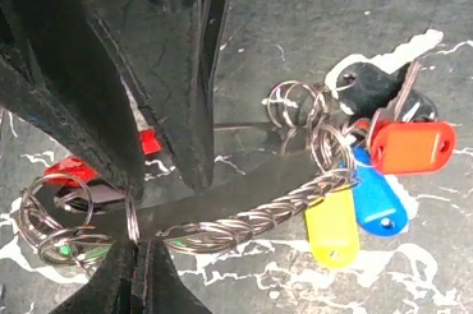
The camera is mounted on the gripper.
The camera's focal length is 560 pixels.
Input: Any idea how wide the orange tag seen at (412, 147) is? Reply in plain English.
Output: Width-wise, the orange tag seen at (412, 147) comes in at 2.1 cm.
